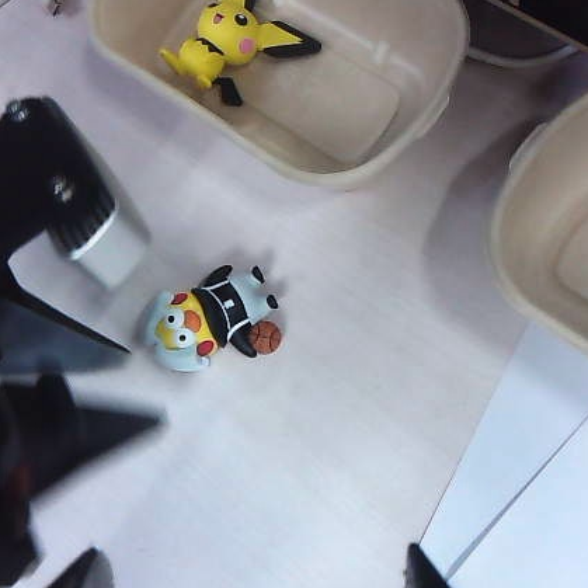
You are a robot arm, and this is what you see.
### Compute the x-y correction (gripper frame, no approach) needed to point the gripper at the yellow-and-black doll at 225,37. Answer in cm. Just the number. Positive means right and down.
(-4.7, -2.7)

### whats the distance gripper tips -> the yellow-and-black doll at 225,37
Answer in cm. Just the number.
30.1

